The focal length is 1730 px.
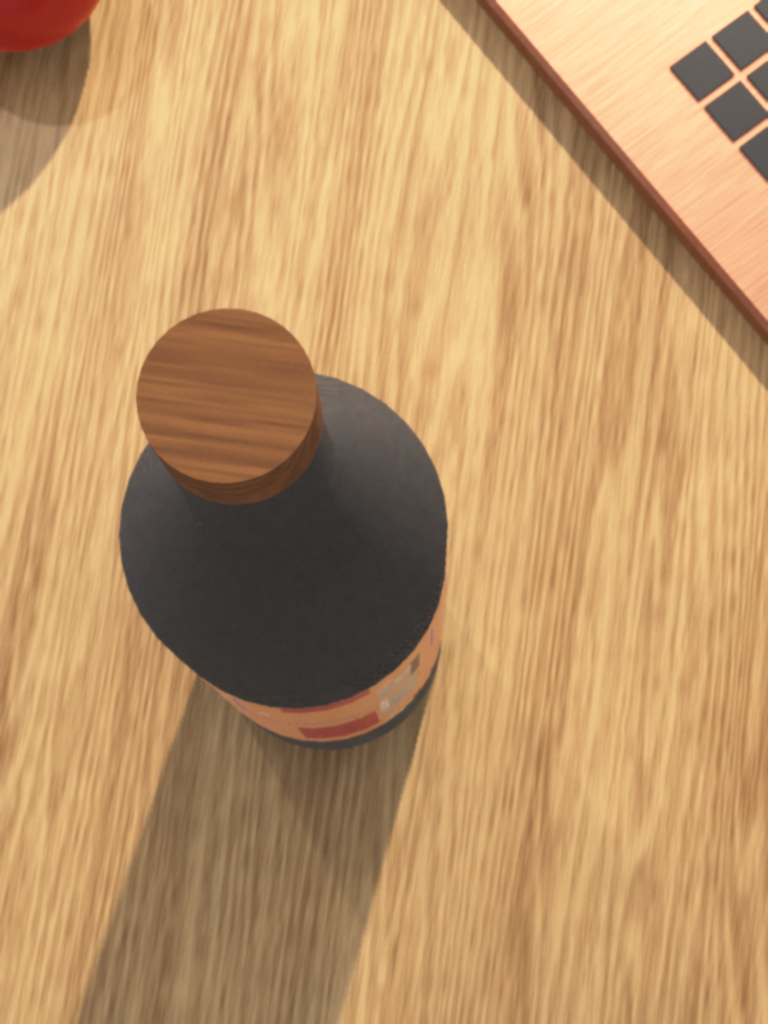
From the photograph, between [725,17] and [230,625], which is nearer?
[230,625]

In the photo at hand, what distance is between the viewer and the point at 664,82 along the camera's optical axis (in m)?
0.606

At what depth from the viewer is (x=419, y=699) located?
0.563 metres

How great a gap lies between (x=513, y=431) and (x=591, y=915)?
0.536 feet

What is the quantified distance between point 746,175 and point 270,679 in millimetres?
302

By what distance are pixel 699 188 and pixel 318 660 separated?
28.8cm

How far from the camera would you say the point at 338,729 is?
0.497m

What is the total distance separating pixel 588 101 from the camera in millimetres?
605

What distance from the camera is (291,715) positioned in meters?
0.446

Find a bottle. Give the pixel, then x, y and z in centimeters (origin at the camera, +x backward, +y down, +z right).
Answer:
[284,533], at (-33.0, 0.4, -1.9)

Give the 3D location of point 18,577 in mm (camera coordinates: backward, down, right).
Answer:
(-588, 22, -124)

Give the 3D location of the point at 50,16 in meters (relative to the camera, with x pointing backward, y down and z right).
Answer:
(-0.587, -0.168, -0.113)

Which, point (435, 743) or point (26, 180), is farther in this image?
point (26, 180)

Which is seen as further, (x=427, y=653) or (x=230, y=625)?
(x=427, y=653)

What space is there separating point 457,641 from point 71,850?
14.5 cm

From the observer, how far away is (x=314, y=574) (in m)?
0.355

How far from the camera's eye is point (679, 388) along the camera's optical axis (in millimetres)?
595

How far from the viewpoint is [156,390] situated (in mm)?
287
